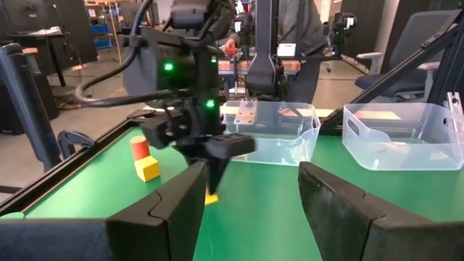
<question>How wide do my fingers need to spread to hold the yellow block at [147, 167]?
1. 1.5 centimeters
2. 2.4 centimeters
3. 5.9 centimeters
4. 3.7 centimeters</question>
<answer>4</answer>
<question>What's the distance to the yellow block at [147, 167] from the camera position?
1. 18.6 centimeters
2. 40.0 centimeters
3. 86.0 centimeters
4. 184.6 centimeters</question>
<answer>2</answer>
